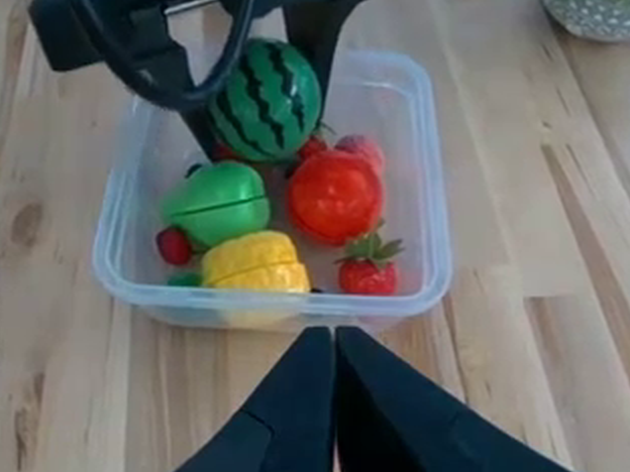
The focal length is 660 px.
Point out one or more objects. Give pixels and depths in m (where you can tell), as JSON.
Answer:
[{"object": "clear tupperware", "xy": [396, 101]}, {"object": "striped green toy watermelon", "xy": [265, 101], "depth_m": 0.322}]

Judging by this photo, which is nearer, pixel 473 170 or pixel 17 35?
pixel 473 170

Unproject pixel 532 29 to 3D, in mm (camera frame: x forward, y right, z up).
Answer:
(512, 164, 158)

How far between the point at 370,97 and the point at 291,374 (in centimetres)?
33.3

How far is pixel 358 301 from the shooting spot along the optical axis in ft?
1.021

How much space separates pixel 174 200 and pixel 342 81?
0.126 meters

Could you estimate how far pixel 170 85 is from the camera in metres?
0.281

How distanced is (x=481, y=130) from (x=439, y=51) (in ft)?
0.264

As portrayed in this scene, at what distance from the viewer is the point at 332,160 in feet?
1.216

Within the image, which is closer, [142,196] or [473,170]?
[142,196]

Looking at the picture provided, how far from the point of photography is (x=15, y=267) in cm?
37.0

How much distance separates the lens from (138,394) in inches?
13.11

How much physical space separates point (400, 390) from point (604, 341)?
1.070ft

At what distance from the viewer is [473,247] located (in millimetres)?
398

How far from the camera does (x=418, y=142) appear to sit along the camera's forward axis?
37.9 centimetres

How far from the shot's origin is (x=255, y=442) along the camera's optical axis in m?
0.067

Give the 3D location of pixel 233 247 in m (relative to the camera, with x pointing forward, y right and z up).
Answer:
(0.339, -0.043, -0.006)

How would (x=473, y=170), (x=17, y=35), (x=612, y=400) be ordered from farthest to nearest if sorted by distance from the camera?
(x=17, y=35) > (x=473, y=170) > (x=612, y=400)
